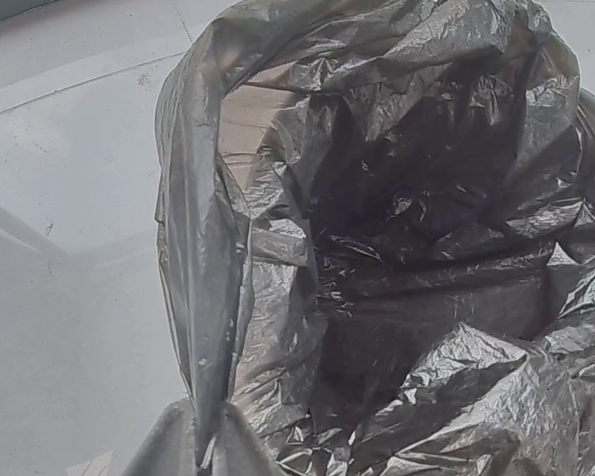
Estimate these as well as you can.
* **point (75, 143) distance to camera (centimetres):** 32.1
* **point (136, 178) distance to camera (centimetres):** 33.6
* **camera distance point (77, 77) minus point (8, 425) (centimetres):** 7.4
